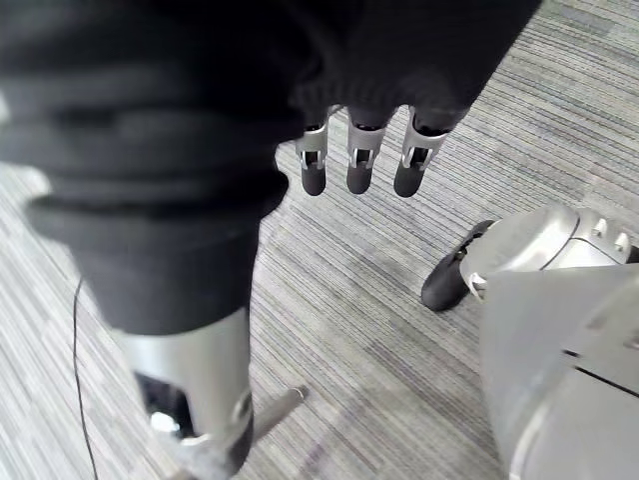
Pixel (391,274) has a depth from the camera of 56.4cm.
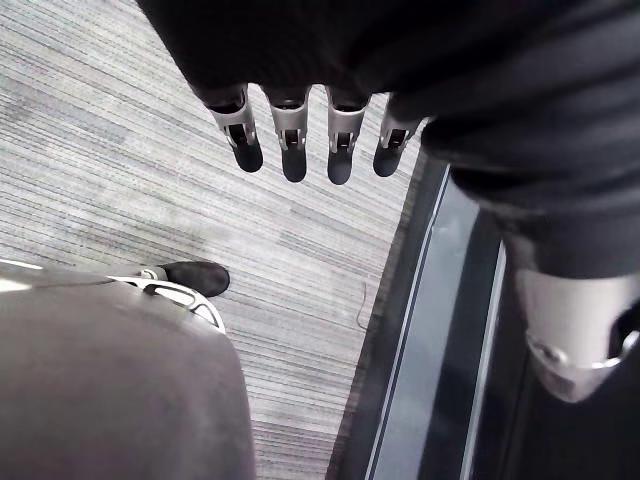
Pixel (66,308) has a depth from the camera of 14.4cm.
